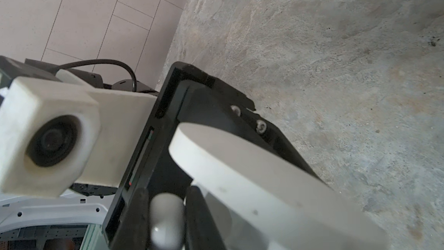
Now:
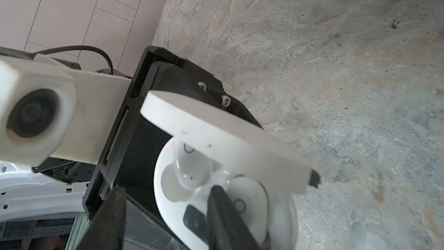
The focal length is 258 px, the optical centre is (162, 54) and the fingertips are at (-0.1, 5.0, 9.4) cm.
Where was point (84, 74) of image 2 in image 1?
[107, 94]
